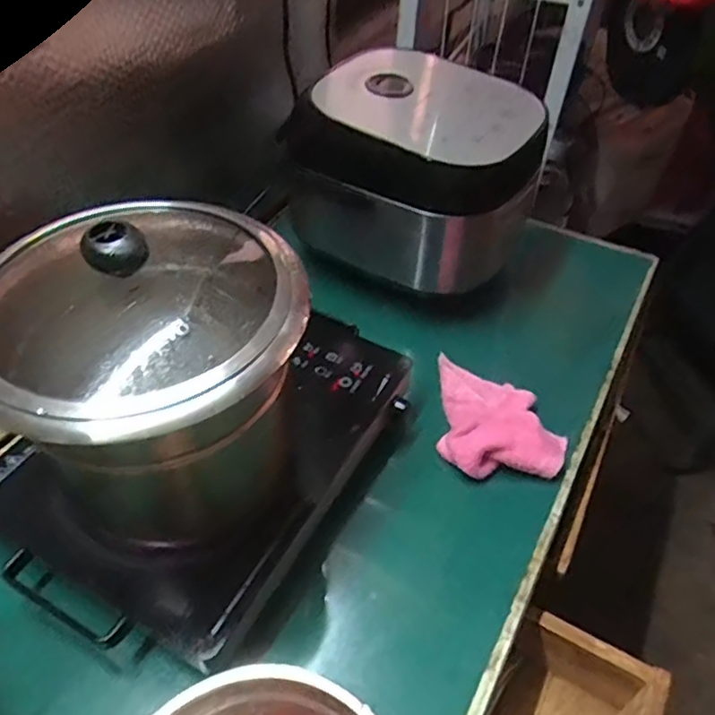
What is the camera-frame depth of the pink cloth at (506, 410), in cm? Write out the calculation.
Edges: (440, 396), (567, 451)
True size across the line of sight ≈ 16.5 cm
Size in pixels = sqrt((567 - 440)^2 + (451 - 396)^2) = 138 px
Focal length ≈ 630 px
Distance = focal length * true size / size in pixels = 630 * 16.5 / 138 = 75.3 cm
